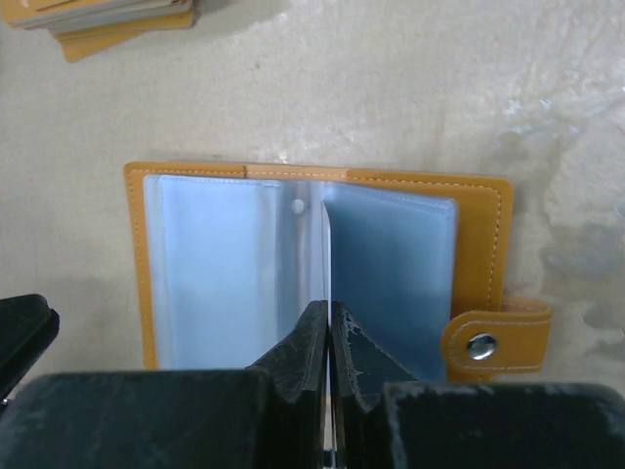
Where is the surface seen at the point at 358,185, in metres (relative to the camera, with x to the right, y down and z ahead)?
(0.017, -0.018, 0.157)

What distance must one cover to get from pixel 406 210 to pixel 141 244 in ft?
0.385

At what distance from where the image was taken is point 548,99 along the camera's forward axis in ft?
0.421

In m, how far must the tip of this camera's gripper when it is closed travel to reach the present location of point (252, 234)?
0.046

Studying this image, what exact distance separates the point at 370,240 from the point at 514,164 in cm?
5.5

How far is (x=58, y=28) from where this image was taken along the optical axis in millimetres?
194

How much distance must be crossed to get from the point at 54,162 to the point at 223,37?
12.4 centimetres

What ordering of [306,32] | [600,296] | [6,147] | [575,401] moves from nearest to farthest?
[575,401]
[600,296]
[306,32]
[6,147]

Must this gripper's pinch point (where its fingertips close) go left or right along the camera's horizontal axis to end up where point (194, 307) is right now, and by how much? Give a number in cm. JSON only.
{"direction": "left", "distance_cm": 5.7}

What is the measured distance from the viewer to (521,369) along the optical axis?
0.438 ft

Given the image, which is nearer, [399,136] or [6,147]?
[399,136]

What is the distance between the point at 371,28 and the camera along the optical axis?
148mm

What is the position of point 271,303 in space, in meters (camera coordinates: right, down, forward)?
(-0.016, 0.028, 0.174)

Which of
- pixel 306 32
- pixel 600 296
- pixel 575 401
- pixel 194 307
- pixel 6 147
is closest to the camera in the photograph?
pixel 575 401

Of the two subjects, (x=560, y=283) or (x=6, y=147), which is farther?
(x=6, y=147)

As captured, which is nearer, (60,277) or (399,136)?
(399,136)

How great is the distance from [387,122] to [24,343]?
17.2 cm

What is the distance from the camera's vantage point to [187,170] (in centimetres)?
18.1

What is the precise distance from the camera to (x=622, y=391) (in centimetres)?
13.5

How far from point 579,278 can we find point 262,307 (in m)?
0.117

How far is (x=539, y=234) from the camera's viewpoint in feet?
0.449

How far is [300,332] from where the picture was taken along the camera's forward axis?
10.7 cm

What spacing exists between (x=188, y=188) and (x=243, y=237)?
0.097 ft

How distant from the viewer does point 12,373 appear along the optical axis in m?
0.179

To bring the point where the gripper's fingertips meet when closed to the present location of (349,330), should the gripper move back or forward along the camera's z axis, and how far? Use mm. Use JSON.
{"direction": "back", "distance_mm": 39}

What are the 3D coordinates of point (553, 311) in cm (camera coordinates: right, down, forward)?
(8.2, 2.6, 13.9)

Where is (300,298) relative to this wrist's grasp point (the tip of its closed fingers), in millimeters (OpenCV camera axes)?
(-11, -2, 28)
